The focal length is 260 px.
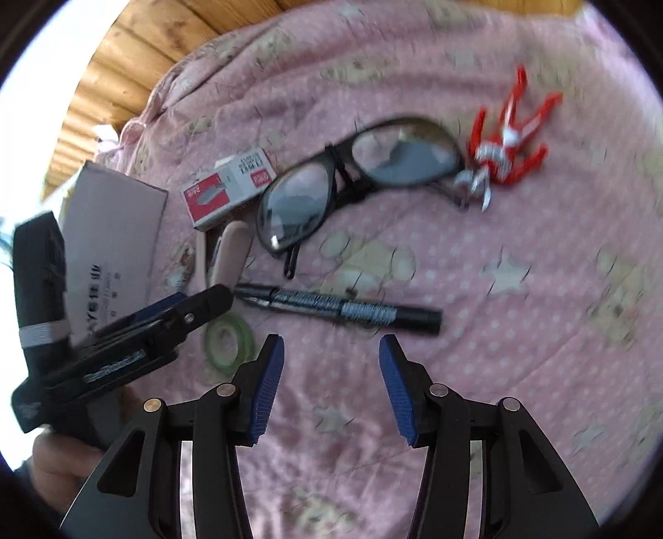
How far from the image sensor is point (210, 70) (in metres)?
0.23

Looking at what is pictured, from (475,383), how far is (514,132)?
146 mm

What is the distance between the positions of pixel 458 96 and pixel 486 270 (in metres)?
0.12

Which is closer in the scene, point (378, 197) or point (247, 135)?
point (378, 197)

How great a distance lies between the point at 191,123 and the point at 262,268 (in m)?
0.22

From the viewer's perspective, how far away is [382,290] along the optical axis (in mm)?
141

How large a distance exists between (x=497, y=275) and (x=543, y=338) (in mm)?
45

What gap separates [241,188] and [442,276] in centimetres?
14.2

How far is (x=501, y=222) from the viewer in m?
0.12

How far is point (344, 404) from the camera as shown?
13.9 cm

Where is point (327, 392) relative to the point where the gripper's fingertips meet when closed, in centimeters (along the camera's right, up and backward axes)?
(-0.2, -3.5, -1.5)

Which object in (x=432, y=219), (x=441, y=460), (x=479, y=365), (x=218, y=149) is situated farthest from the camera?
(x=218, y=149)

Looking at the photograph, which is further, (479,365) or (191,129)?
(191,129)

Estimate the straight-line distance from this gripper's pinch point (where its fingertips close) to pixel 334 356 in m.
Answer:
0.02

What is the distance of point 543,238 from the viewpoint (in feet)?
0.34

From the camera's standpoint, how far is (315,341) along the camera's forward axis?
15.3cm

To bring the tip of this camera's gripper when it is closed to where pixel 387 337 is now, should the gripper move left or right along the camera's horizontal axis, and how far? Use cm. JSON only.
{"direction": "right", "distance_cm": 2.6}

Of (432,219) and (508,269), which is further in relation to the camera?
(432,219)

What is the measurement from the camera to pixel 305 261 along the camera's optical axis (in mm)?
163

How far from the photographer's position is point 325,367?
0.483 ft

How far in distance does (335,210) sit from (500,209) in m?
0.10

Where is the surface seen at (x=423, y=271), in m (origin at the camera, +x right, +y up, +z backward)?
(0.052, 0.002, -0.133)

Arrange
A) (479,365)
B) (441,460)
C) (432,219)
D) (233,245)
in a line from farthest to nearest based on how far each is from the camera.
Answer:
(233,245) → (432,219) → (479,365) → (441,460)

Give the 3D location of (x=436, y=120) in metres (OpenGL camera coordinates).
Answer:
(0.072, 0.102, -0.137)

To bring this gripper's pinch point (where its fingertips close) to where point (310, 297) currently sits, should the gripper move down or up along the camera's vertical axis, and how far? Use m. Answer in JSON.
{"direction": "up", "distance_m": 0.023}

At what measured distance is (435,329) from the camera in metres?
0.12

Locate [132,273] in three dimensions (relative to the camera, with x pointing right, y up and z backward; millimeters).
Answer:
(-220, 1, -226)
